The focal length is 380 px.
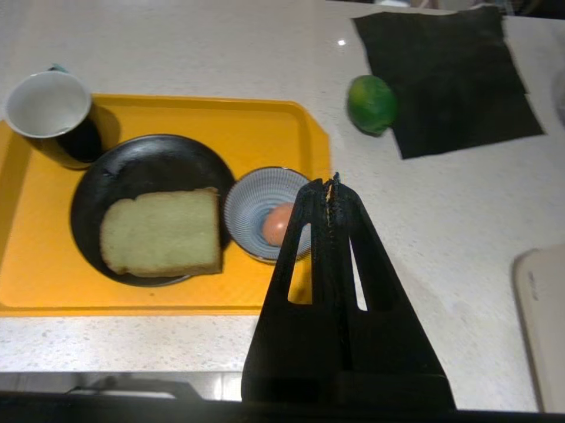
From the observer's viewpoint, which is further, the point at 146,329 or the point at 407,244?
the point at 407,244

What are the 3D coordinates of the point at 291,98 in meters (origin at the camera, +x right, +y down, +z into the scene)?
(0.013, -0.169, 0.570)

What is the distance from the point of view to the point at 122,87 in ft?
1.814

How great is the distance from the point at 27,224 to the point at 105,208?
9.5cm

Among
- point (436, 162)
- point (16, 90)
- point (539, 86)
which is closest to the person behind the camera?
point (16, 90)

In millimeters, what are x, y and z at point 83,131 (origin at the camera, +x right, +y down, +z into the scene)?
(-224, -90, 433)

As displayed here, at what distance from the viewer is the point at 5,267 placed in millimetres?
448

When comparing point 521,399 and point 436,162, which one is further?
point 436,162

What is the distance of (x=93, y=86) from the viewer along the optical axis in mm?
551

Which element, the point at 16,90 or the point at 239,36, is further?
the point at 239,36

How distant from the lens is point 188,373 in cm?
42.6

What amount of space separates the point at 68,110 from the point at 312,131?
1.001 feet

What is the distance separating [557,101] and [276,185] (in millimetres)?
503

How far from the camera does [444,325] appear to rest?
462mm

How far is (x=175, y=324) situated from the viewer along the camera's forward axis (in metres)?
0.441

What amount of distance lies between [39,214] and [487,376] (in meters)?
0.578

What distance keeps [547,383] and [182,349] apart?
1.335ft

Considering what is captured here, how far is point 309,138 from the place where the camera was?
1.691 feet

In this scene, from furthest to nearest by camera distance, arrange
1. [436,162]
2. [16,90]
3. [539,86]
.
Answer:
[539,86]
[436,162]
[16,90]

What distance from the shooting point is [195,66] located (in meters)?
0.578

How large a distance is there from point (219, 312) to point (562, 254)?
0.380 meters

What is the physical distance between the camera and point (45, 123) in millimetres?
460

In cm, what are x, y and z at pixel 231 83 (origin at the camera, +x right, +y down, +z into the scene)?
(-7.6, -19.2, 57.2)
